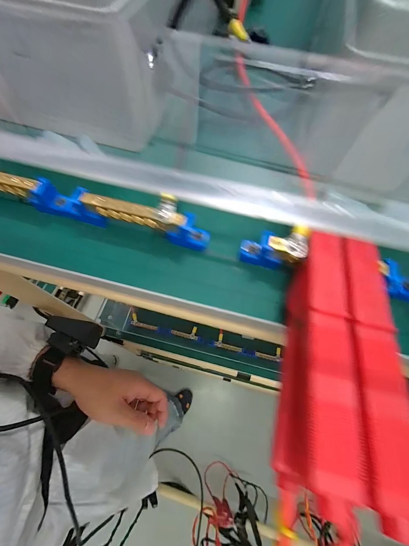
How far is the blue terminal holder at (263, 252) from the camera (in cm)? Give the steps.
Opposite edges: (239, 259), (282, 259)
Physical size ≈ 2.7 cm
Size in pixels = 282 − 239 = 43 px
Focal length ≈ 230 px
Distance from the camera = focal length × physical size / size in pixels = 230 × 2.7 / 43 = 14.4 cm
